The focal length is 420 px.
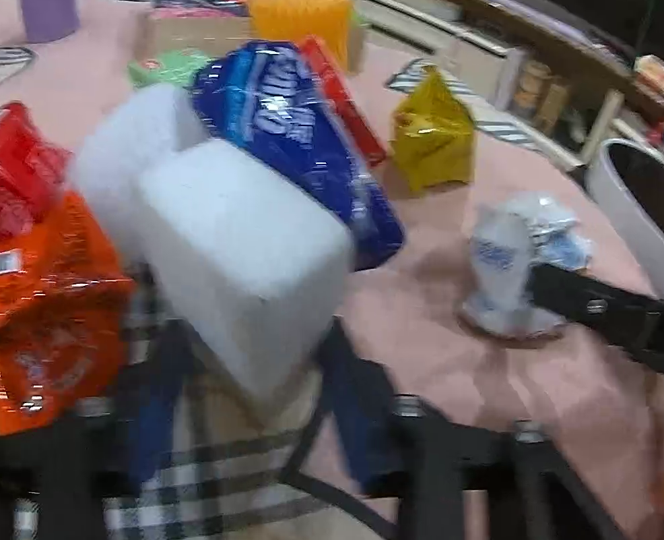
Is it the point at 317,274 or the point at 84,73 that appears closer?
the point at 317,274

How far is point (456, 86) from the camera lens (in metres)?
0.341

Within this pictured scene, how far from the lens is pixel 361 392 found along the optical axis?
0.090 meters

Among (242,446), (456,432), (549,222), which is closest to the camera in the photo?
(456,432)

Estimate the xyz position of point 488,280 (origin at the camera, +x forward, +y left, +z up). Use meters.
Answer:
(0.167, -0.066, -0.006)

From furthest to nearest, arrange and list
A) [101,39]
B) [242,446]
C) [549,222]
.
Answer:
1. [101,39]
2. [549,222]
3. [242,446]

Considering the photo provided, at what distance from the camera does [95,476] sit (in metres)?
0.058

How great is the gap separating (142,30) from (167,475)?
38.0cm

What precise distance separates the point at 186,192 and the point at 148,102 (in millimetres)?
75

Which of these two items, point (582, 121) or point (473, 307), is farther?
point (582, 121)

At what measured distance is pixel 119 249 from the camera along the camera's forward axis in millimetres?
128

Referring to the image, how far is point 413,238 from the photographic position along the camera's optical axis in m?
0.201

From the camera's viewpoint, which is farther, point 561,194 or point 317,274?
point 561,194

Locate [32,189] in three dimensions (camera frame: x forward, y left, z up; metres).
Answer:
(0.112, 0.100, 0.026)

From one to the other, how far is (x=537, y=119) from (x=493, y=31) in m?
0.331

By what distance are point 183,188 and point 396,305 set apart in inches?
4.29

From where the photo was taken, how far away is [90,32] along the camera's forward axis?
0.994 ft

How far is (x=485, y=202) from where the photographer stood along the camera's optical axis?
0.233m

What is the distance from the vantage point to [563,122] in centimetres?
121.9

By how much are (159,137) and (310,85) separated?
0.203ft

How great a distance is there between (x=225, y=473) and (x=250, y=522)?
0.058ft

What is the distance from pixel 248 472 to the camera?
0.116 meters

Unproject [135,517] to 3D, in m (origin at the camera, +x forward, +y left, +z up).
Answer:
(0.098, 0.053, -0.076)
